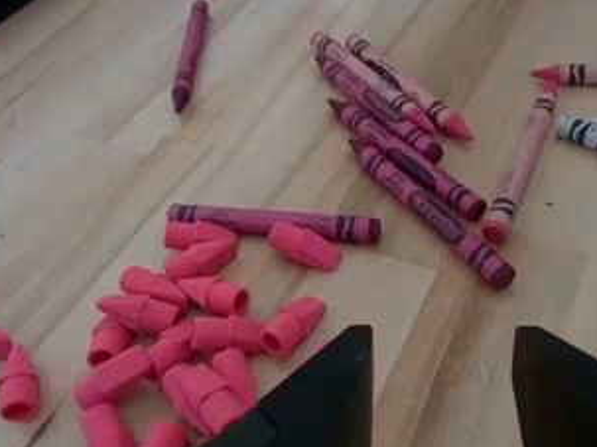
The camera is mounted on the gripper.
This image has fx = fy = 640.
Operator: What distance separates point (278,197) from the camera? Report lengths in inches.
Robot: 9.9
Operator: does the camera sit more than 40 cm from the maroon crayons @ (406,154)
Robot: No
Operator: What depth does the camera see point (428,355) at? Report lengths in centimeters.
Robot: 19.1
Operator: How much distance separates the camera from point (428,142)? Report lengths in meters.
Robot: 0.247
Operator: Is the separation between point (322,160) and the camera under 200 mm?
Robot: No
